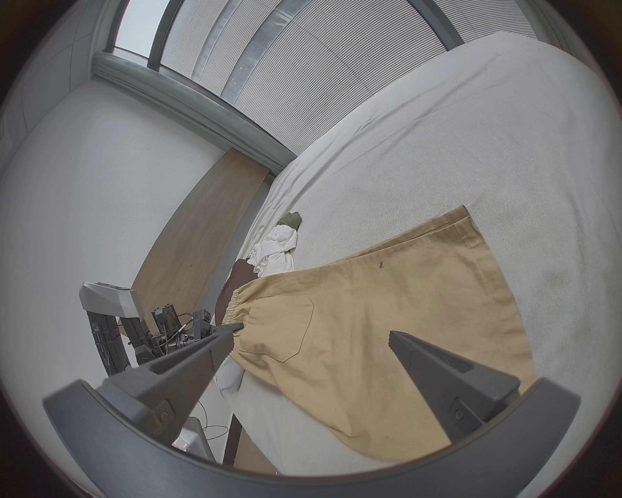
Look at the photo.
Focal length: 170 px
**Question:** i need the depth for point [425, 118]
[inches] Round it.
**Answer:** 11 in

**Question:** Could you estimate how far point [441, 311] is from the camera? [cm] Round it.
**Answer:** 14 cm

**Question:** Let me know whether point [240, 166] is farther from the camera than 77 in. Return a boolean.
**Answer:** false

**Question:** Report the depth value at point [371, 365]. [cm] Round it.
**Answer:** 16 cm

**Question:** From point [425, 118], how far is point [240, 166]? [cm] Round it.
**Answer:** 129 cm

